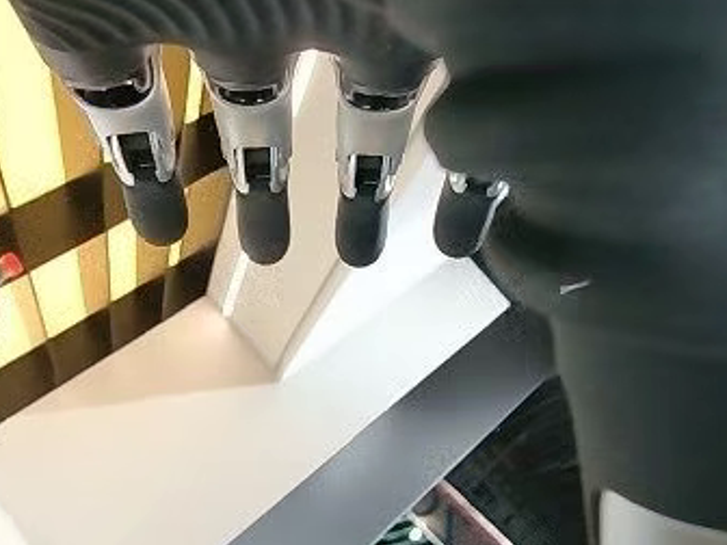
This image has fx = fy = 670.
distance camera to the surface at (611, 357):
7.5 cm
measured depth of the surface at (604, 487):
9.0 cm
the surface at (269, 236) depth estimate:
18.6 cm
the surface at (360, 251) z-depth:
18.5 cm
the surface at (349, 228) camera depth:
18.0 cm
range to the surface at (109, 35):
8.8 cm
